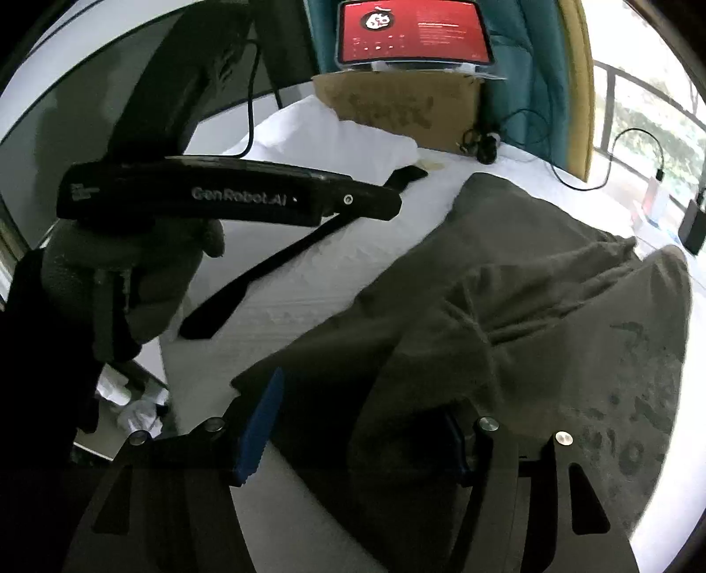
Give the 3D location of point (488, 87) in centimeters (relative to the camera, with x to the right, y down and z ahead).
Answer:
(24.0, -36.9, 31.4)

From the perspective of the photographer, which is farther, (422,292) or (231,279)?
(231,279)

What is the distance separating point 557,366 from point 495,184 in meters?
0.20

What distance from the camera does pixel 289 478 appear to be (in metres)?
0.12

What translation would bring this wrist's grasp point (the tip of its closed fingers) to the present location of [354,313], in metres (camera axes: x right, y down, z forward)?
(0.002, -0.029, 0.051)

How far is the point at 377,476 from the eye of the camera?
106 millimetres

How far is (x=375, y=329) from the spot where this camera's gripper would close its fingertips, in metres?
0.04

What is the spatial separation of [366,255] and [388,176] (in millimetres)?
114

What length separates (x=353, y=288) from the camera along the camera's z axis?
0.21 m

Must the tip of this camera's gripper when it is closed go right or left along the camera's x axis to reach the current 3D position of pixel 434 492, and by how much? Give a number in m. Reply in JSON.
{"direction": "right", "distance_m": 0.037}

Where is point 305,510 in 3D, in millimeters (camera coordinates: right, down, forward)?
(-23, 111, 112)

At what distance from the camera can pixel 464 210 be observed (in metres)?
0.22

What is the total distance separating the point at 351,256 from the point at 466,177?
0.20 meters

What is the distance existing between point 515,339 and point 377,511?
0.386 feet

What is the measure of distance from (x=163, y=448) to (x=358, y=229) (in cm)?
23.3

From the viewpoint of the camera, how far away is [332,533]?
0.333 feet

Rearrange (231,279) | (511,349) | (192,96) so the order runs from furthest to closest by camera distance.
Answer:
(231,279)
(511,349)
(192,96)

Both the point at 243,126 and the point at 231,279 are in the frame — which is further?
the point at 243,126

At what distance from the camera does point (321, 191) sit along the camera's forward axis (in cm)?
9.5

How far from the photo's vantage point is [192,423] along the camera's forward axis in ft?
0.50

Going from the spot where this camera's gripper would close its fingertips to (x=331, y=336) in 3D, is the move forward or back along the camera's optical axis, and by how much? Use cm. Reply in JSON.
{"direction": "forward", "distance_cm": 3.3}

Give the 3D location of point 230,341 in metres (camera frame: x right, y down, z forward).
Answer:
(-0.092, 0.031, 0.193)

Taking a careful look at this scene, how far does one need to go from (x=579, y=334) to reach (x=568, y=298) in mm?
30

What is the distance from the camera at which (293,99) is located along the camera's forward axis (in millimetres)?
418

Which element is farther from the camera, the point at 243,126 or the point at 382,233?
the point at 243,126

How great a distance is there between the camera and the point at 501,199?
219mm

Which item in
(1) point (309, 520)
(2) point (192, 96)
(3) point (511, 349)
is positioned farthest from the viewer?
(3) point (511, 349)
